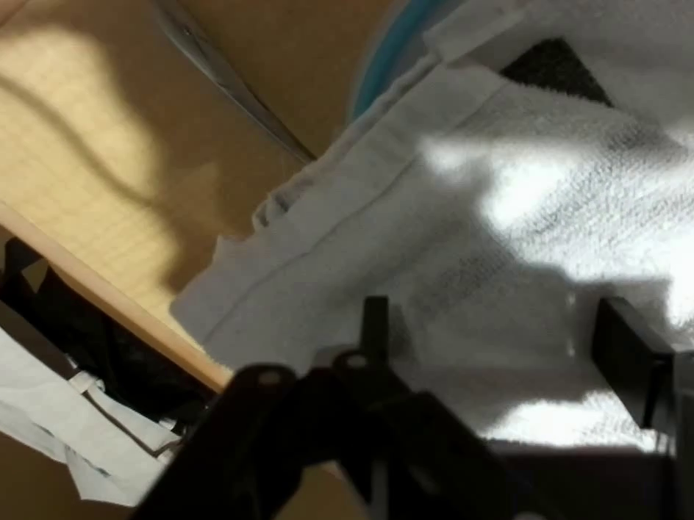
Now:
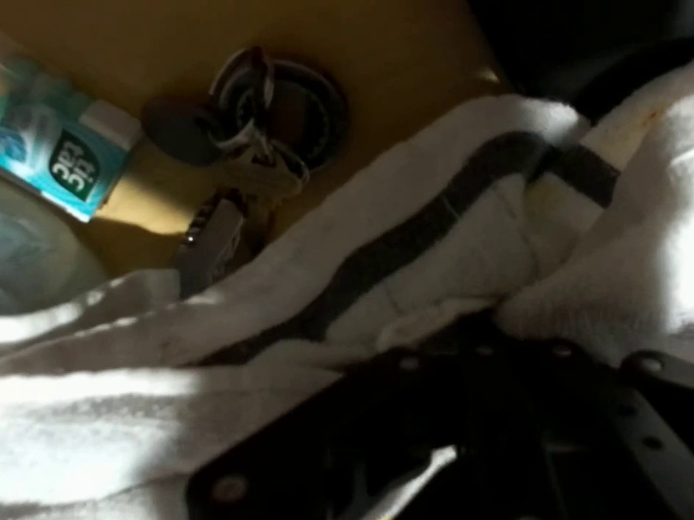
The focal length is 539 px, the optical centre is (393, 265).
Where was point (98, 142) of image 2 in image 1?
out of view
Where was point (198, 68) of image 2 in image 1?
out of view
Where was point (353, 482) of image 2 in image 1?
on the gripper
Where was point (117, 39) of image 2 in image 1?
out of view
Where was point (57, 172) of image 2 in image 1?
out of view
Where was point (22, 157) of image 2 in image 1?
out of view
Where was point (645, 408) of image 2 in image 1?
on the gripper
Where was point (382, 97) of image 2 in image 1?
out of view
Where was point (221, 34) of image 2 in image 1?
out of view
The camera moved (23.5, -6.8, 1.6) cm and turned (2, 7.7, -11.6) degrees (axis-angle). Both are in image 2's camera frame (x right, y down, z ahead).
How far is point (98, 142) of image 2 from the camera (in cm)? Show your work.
Same point in image 1: out of view, so can't triangulate
Estimated depth ≈ 19.0 cm
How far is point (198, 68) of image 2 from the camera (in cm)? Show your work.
Same point in image 1: out of view, so can't triangulate
Estimated depth ≈ 19.0 cm
